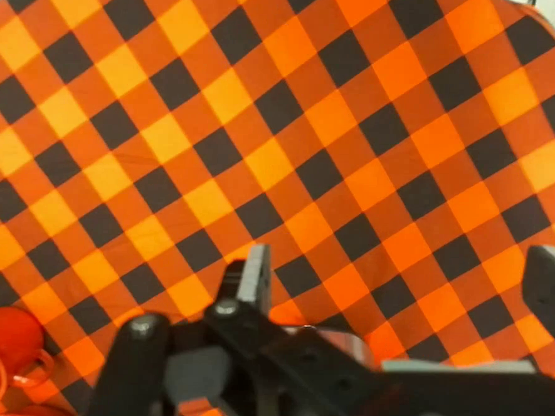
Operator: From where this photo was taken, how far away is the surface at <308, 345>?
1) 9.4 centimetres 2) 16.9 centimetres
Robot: 1
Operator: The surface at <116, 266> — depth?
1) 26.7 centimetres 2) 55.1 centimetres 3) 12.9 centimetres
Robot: 2
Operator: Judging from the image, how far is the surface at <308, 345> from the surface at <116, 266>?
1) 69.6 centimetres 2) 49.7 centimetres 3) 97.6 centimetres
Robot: 2
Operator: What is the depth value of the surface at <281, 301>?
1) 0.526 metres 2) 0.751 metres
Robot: 1
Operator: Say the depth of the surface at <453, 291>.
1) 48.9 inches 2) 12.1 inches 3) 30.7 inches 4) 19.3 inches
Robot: 4
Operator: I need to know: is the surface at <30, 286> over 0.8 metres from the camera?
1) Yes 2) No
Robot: 2
